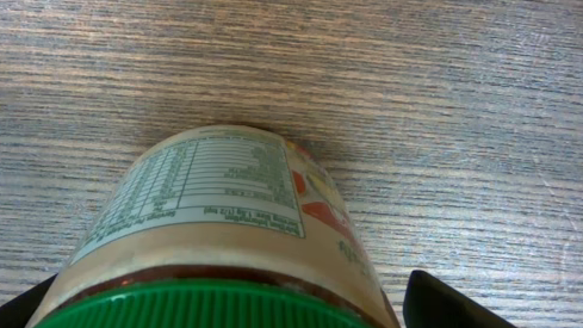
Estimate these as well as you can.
If the green lid at [184, 320] were slid sideways to the nearer side edge of the photo, which edge would it reach, right or left?
left
Suppose a half-photo thumbnail must include the green lid at [184, 320]. Which half, right or left, should it show?
left
